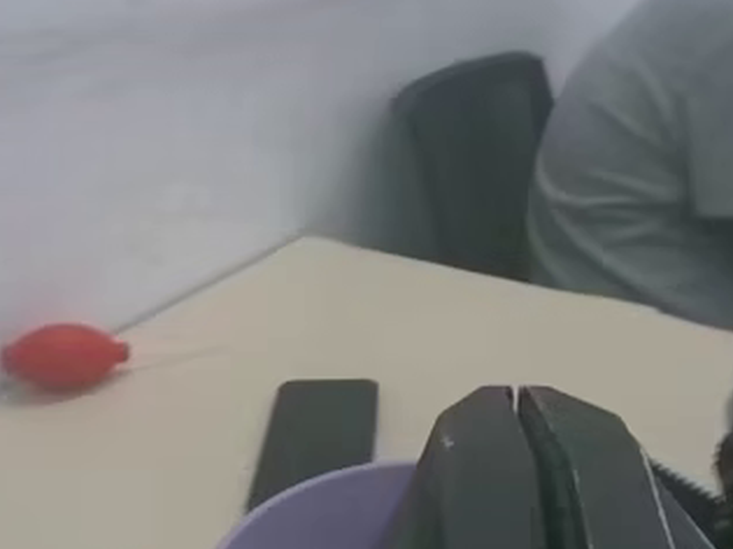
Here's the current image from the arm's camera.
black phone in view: True.
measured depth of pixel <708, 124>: 948 mm.
